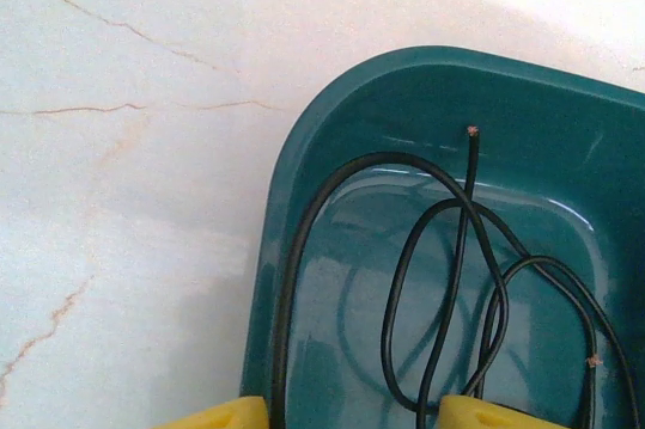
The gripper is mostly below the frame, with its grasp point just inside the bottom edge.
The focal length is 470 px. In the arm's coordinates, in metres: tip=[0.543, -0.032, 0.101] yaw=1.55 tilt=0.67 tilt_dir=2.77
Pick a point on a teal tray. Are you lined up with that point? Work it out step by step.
Teal tray: at (606, 175)
Going straight down, the gripper lands at: (297, 382)
Gap right in the image ≈ 0.105 m
Gap up in the image ≈ 0.071 m
Image right, in the arm's axes = (cos(yaw), sin(yaw)) = (cos(1.55), sin(1.55)) = (0.021, 1.000)
Image up, in the arm's axes = (-sin(yaw), cos(yaw)) = (-1.000, 0.021)
Move = gap right × image right + gap up × image up = 0.105 × (0.021, 1.000) + 0.071 × (-1.000, 0.021) = (-0.069, 0.106) m
New position = tip + move = (0.543, -0.032) + (-0.069, 0.106) = (0.474, 0.074) m
Length of the move = √((-0.069)² + 0.106²) = 0.126 m
Lined up (within 0.02 m)? 0.126 ≥ 0.02, so no
